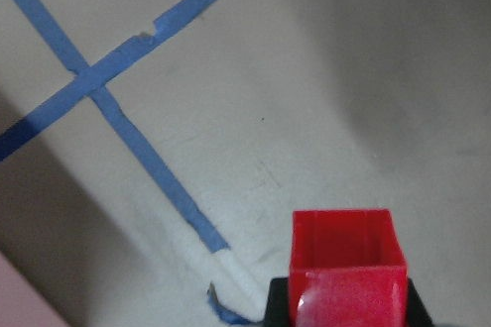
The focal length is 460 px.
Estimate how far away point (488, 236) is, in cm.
23.1
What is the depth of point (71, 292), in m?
0.247
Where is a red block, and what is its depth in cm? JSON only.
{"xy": [362, 258], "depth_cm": 14.4}
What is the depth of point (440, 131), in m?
0.215
